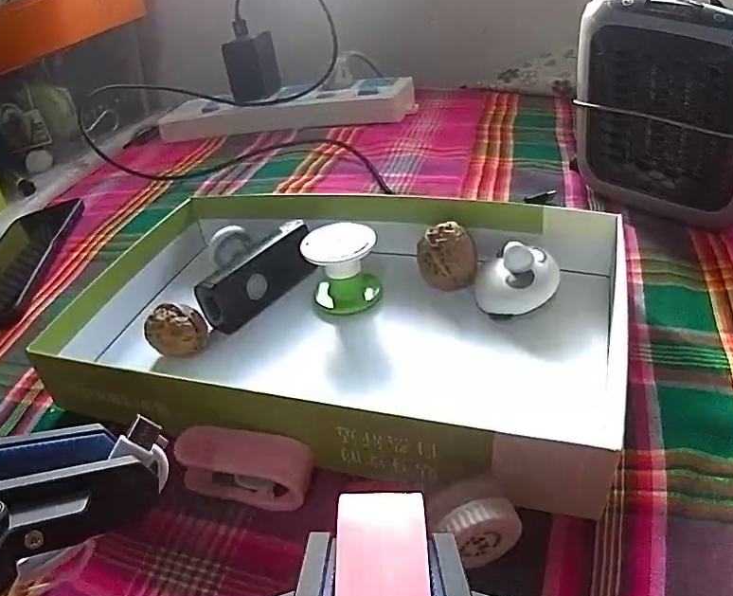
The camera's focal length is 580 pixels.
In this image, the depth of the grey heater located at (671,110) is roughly 0.281 m.
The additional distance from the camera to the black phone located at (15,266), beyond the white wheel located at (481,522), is 0.222 m.
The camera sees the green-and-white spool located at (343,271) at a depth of 0.265 m.
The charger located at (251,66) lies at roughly 0.531 m from the camera.
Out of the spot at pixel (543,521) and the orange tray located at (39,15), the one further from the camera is the orange tray located at (39,15).
